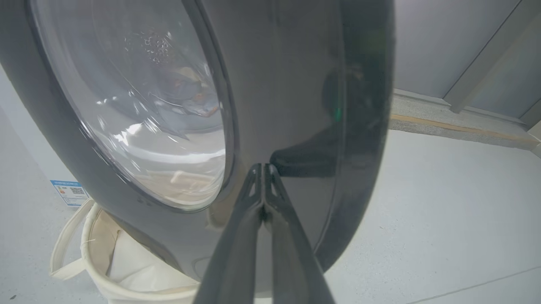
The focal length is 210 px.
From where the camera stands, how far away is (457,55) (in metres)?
1.468

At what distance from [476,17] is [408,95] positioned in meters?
0.641

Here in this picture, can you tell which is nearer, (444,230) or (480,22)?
(444,230)

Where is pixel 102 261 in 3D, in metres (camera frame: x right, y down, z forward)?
(-0.304, 0.209, 0.361)

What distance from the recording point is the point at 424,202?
3.105ft

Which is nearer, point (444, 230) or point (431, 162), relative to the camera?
point (444, 230)

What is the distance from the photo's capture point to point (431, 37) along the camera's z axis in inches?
52.71

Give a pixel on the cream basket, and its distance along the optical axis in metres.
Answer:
(96,270), 0.303 metres

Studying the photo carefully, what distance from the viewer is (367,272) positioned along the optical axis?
626mm

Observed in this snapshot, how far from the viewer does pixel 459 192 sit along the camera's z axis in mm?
1062

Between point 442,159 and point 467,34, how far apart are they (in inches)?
36.22

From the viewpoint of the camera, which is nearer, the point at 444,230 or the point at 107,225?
the point at 107,225

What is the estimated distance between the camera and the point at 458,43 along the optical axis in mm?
1404

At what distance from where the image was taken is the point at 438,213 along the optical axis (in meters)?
0.912

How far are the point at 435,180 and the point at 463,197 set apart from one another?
15.1 centimetres

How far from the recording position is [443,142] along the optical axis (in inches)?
58.46

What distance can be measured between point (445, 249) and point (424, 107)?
126.1cm

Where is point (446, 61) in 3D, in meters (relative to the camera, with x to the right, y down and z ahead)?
(1.341, -0.647, 1.497)
